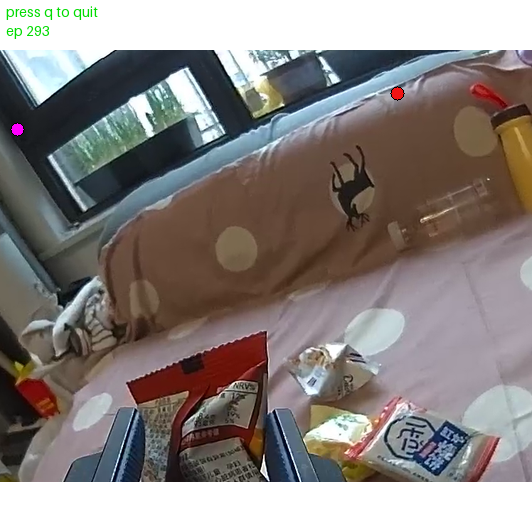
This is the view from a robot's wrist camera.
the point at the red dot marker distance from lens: 605 mm.
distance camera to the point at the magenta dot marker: 1264 mm.
